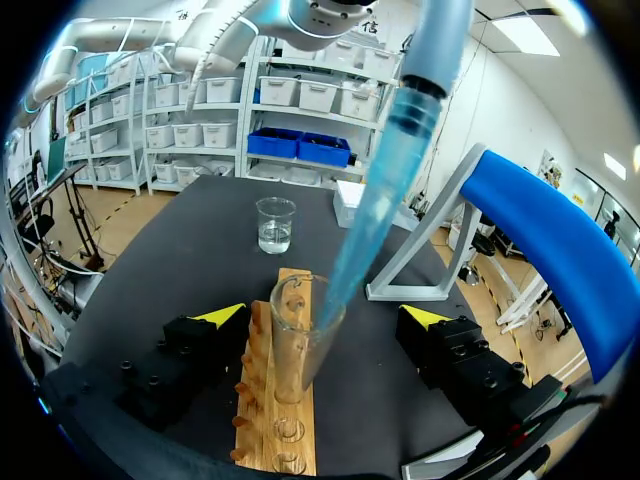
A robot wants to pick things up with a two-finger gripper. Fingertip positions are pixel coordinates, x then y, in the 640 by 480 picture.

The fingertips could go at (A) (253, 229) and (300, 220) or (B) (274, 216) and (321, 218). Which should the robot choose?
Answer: A

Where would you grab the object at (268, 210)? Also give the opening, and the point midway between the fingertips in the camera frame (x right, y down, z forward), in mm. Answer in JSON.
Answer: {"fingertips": [[249, 219], [299, 222]], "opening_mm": 86, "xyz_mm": [-84, -21, 353]}

